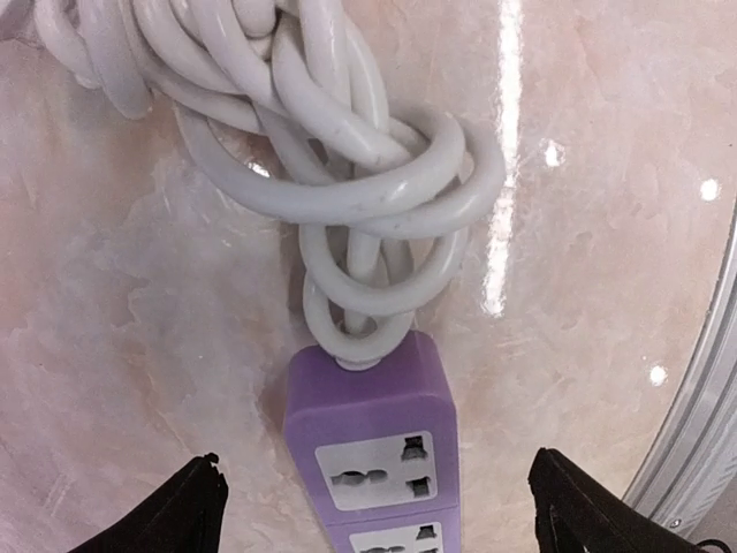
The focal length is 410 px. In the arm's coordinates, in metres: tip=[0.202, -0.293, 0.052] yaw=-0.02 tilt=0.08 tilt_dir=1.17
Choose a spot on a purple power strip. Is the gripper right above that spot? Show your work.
Purple power strip: pixel (400, 400)
Where the gripper would land: (372, 444)
Error right in the image ≈ 0.008 m
Error up in the image ≈ 0.015 m
Image right, in the arm's axes = (cos(yaw), sin(yaw)) = (cos(-0.02), sin(-0.02)) = (1.000, -0.020)
Image up, in the arm's axes = (-sin(yaw), cos(yaw)) = (0.020, 1.000)
Move = error right × image right + error up × image up = 0.008 × (1.000, -0.020) + 0.015 × (0.020, 1.000) = (0.008, 0.015) m
Goal = tip + move = (0.202, -0.293) + (0.008, 0.015) = (0.210, -0.278) m
Length of the move = √(0.008² + 0.015²) = 0.017 m
Lined up (within 0.02 m)? 0.017 < 0.02, so yes
